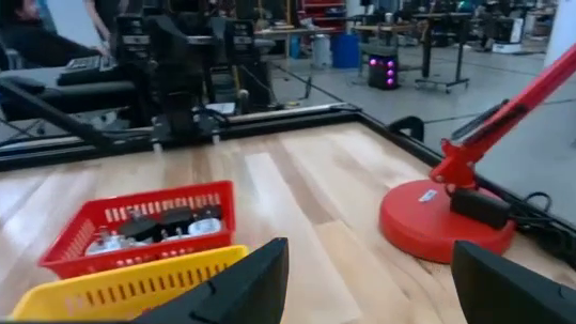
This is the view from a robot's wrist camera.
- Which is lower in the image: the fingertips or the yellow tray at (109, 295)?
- The yellow tray at (109, 295)
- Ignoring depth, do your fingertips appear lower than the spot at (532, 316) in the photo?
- No
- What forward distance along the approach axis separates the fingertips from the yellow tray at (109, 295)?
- 12.0 centimetres
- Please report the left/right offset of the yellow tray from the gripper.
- Left: 18.4 centimetres
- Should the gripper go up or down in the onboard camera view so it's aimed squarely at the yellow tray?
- Down
